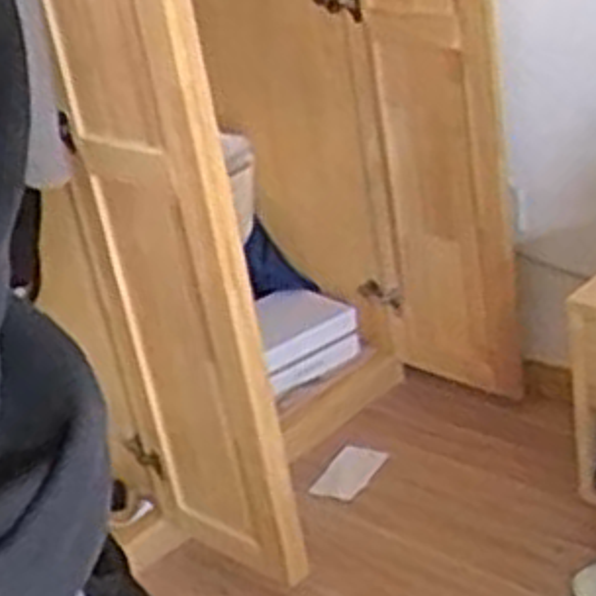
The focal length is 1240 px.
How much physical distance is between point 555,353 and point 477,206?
28.6 cm

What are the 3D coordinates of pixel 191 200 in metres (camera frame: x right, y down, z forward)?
(-0.141, -0.127, 1.645)

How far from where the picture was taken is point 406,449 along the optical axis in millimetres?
2195

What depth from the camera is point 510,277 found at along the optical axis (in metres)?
2.089

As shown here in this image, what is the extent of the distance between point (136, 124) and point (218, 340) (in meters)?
0.318

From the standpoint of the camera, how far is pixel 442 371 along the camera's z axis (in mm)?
2255

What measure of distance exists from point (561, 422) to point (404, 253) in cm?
43.3

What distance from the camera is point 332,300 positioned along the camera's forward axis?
2.455 m

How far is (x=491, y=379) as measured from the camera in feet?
7.139

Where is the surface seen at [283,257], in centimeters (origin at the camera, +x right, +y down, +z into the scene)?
(-2.9, -8.0, 250.1)

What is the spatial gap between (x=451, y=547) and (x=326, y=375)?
1.646 feet

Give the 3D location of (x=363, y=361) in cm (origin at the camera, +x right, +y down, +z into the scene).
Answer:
(12.7, 12.4, 238.6)

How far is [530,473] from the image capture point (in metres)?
2.008

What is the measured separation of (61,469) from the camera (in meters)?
0.327

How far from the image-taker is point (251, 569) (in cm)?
193.9

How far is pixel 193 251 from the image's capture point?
169.3cm

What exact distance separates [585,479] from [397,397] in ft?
2.126

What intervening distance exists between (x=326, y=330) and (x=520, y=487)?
58.1cm
